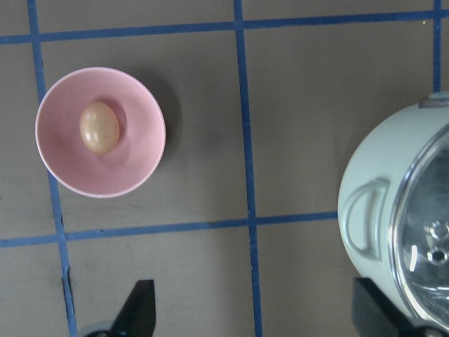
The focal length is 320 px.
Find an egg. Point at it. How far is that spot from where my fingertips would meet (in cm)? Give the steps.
Where the fingertips would meet: pixel (251, 286), depth ≈ 16.0 cm
Egg: pixel (99, 122), depth ≈ 36.7 cm
Ahead = object depth − fingertip depth = 36.7 − 16.0 = 20.7 cm
Right of the fingertips ≈ -15.7 cm
Down from the fingertips ≈ -11.0 cm
Straight-line distance = √(ahead² + right² + down²) = √(20.7² + (-15.7)² + (-11.0)²) = 28.2 cm
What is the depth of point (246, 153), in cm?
40.3
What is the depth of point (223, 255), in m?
0.416
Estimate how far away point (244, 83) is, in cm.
39.3
